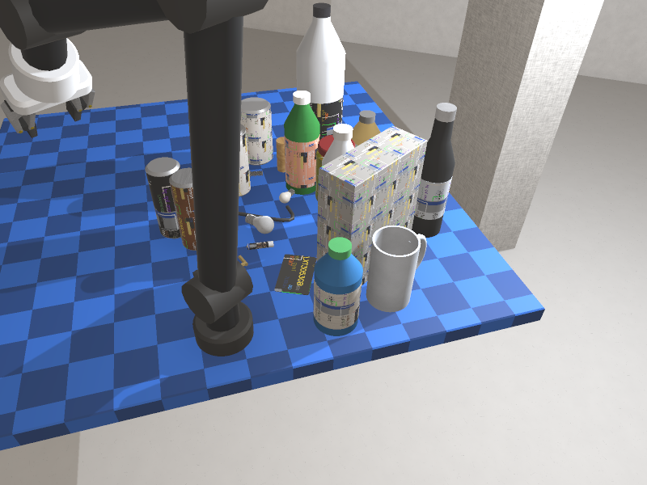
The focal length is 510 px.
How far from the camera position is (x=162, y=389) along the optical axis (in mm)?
654

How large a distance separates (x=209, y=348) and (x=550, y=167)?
2.480 m

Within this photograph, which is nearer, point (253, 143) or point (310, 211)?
point (310, 211)

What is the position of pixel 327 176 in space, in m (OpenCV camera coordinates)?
(0.006, -0.086, 0.670)

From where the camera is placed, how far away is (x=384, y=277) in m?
0.719

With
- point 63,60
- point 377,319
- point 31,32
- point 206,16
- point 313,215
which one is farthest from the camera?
point 313,215

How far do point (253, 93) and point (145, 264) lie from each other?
2.124 ft

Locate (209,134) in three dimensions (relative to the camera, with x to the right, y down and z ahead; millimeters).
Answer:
(-103, -97, 462)

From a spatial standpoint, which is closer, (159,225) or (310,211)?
(159,225)

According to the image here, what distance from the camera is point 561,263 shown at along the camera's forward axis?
2133 mm

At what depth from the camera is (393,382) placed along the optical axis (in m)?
1.679

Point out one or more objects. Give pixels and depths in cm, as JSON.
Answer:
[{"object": "can", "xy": [163, 194], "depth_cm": 80.9}, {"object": "bottle", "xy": [301, 145], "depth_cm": 90.9}, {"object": "card", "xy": [296, 274], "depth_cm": 81.6}]

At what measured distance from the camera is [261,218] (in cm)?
87.4

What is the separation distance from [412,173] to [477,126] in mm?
1305

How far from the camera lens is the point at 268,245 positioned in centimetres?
85.7

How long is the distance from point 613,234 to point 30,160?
226.7cm

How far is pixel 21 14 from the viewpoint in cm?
49.3

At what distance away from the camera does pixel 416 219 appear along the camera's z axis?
0.876 m
